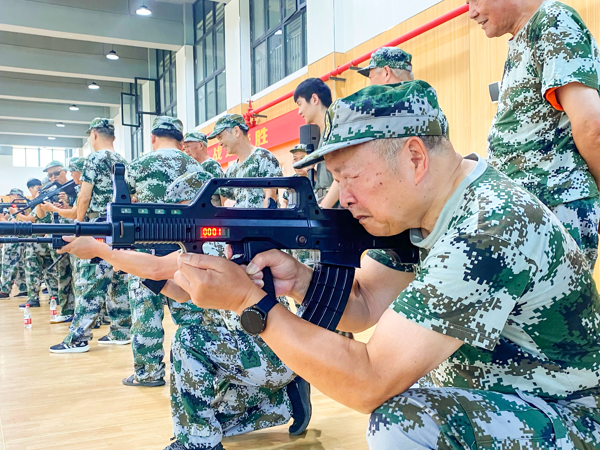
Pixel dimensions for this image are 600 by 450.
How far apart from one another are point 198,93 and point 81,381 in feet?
36.1

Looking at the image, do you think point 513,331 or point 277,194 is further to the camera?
point 277,194

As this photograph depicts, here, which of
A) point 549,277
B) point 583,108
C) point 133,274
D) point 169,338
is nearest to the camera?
point 549,277

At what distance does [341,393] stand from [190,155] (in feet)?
8.18

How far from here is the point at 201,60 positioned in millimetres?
12829

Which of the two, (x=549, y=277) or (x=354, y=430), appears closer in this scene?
(x=549, y=277)

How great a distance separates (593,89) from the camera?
4.69 feet

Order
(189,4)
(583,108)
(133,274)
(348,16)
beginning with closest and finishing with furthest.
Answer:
1. (583,108)
2. (133,274)
3. (348,16)
4. (189,4)

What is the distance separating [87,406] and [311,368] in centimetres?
204

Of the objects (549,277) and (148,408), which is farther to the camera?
(148,408)

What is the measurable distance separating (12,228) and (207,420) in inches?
40.0

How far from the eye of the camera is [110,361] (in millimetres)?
3729

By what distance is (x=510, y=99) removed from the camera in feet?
5.33

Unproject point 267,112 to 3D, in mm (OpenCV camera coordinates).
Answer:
(-587, -2041, 10303)

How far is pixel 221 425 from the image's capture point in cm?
212

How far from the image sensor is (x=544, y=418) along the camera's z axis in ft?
3.21

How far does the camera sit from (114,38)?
11.8 m

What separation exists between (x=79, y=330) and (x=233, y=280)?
336 centimetres

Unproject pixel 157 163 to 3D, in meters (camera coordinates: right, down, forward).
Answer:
(-0.76, -0.33, 3.01)

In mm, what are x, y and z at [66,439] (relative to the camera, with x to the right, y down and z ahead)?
(-910, 837, 2214)

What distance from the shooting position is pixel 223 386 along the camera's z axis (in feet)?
6.61

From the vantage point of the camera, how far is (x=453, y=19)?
20.7 ft

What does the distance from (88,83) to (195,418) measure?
16.3 metres
